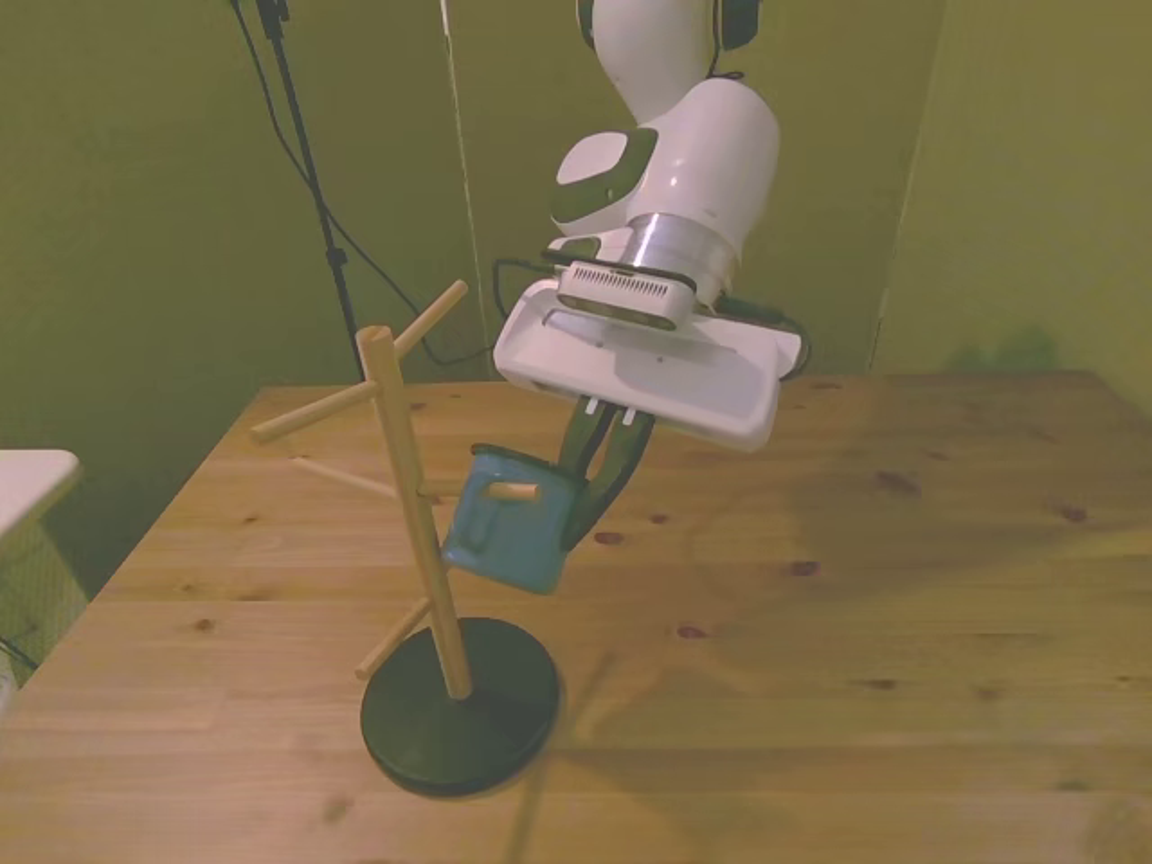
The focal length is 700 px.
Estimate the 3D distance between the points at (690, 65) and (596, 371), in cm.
34.9
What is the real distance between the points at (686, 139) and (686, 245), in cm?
8.3
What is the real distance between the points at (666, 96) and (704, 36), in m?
0.058
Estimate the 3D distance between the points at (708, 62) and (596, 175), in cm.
22.5
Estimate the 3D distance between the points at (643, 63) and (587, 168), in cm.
19.1
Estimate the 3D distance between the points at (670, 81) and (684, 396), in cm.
36.4
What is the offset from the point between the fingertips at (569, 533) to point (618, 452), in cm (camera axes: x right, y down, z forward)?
3.1, -5.3, -0.3
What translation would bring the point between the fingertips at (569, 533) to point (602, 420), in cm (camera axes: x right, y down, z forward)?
2.1, -7.4, 1.1
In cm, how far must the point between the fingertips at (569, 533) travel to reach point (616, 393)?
9.7
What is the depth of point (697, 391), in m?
0.444
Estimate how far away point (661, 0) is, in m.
0.619
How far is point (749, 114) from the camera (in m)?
0.489
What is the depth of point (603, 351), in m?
0.475
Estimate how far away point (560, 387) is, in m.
0.509
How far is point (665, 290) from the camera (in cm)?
46.6
